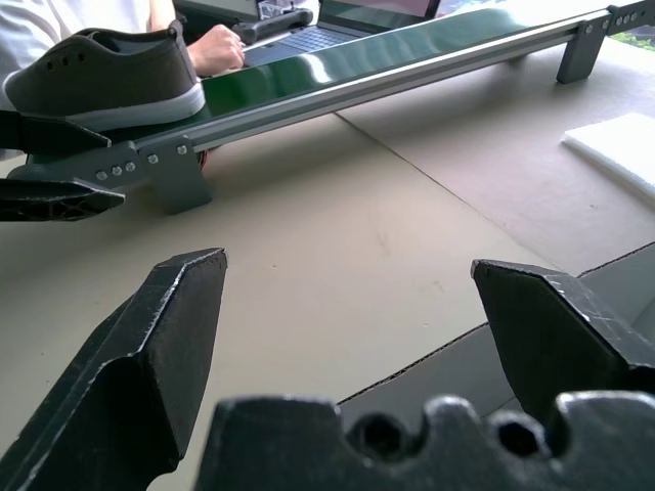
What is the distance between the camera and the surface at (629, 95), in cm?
41 cm.
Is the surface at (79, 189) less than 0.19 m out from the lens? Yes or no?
No.
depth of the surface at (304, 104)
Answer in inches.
12 in.
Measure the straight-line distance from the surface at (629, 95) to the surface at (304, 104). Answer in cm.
34 cm.
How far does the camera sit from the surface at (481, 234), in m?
0.28 m.
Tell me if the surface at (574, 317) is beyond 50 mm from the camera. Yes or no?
Yes.
